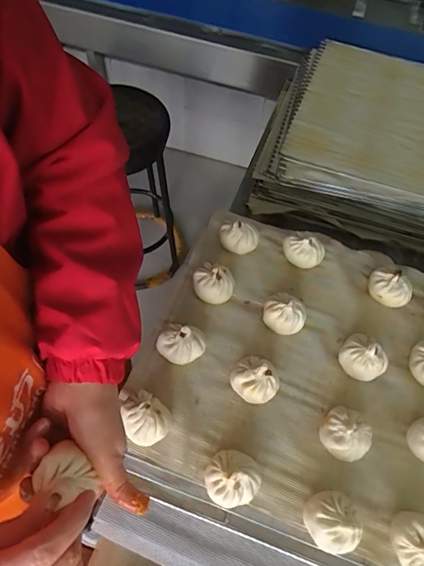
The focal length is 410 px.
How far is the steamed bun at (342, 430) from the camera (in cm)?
46.1
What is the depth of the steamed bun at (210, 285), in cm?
55.5
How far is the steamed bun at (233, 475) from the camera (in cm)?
43.5
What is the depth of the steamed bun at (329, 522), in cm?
41.6
